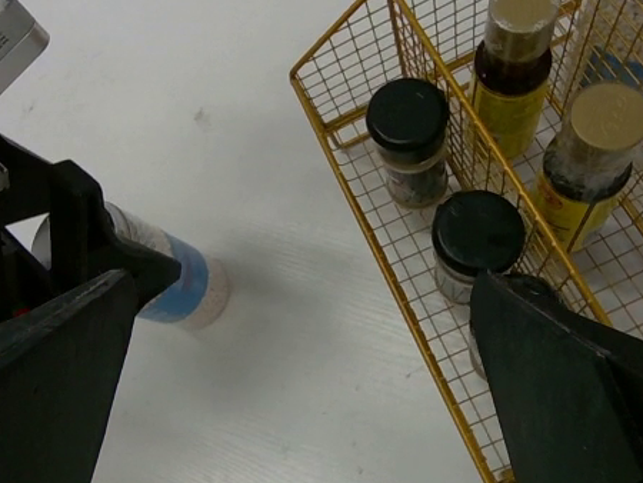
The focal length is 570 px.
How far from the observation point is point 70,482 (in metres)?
0.112

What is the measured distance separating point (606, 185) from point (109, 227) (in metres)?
0.213

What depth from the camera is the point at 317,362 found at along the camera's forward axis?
1.322ft

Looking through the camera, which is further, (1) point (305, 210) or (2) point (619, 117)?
(1) point (305, 210)

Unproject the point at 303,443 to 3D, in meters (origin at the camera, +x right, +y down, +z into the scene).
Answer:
(-0.012, 0.137, 0.391)

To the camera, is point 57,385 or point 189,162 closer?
point 57,385

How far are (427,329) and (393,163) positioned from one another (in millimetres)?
139

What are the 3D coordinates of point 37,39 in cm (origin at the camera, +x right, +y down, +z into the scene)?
(-10.4, -7.4, 19.8)

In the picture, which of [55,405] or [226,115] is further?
[226,115]

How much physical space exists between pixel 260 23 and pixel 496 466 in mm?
395

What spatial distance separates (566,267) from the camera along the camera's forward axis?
0.233 m

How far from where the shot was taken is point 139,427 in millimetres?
424

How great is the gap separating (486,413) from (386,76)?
25.8 centimetres

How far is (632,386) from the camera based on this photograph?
0.078 m

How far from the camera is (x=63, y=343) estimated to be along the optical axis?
0.108 meters

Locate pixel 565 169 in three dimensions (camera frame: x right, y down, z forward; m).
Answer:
(0.103, -0.031, 0.240)

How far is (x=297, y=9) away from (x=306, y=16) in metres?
0.012

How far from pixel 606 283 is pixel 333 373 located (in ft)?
0.618

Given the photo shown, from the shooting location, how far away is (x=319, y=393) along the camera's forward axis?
397mm

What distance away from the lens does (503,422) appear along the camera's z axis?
128mm

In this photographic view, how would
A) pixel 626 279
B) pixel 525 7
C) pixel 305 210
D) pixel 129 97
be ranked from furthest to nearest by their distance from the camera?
pixel 129 97 > pixel 305 210 > pixel 626 279 > pixel 525 7

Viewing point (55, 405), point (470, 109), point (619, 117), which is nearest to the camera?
point (55, 405)

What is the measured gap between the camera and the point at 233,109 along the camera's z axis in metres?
0.476
